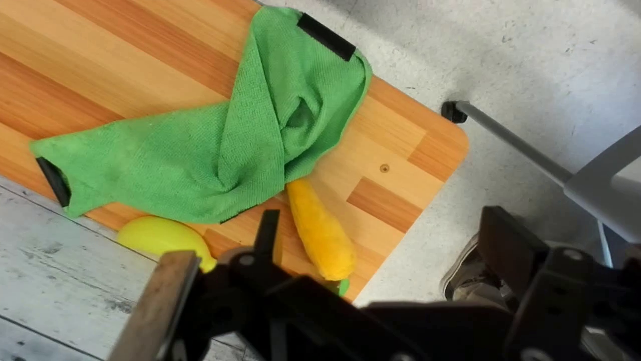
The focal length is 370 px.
Input: Is point <489, 338> nearer the camera than point <626, 20> is?
Output: yes
Input: Checking: how far is point <485, 86> from my camera right now in cm? Leave out the unit.
Output: 91.4
Input: Do you have the carrot plushie in sight?
Output: yes
